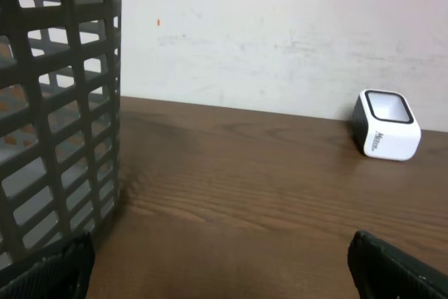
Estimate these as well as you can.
Tell me how far into the scene the grey lattice basket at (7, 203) sits, measured from the camera. Give it in cm. Digits only.
14.5
Would the gripper have to move left or right to meet the grey lattice basket?
left
